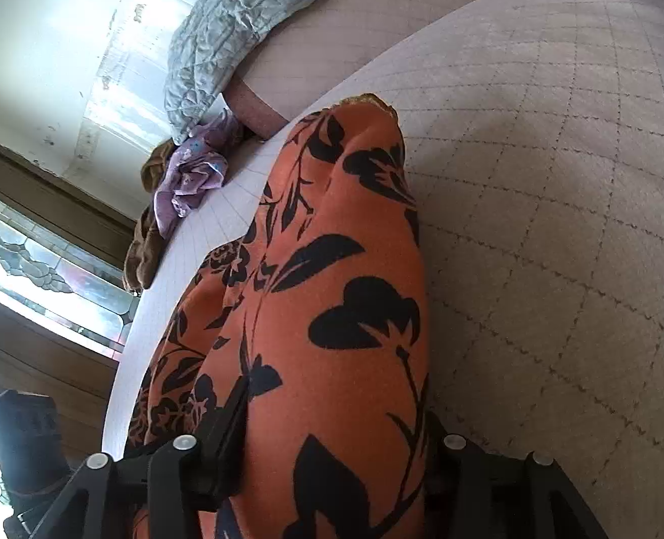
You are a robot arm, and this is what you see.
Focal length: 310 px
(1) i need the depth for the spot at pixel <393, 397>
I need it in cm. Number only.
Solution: 6.9
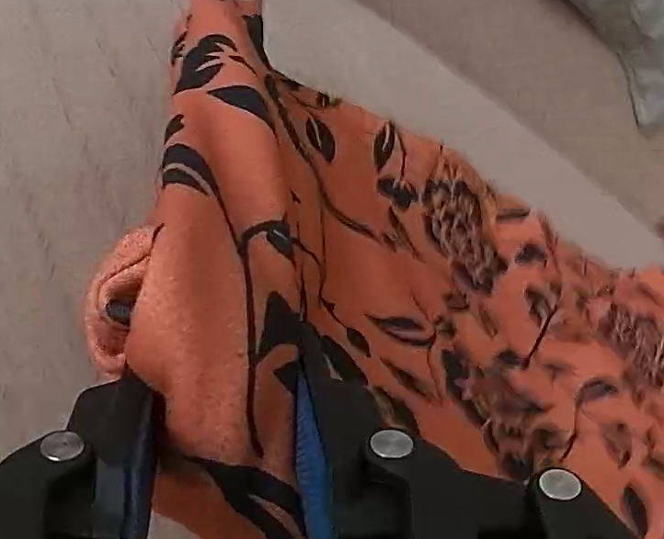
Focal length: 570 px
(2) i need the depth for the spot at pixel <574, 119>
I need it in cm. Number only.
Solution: 61.1
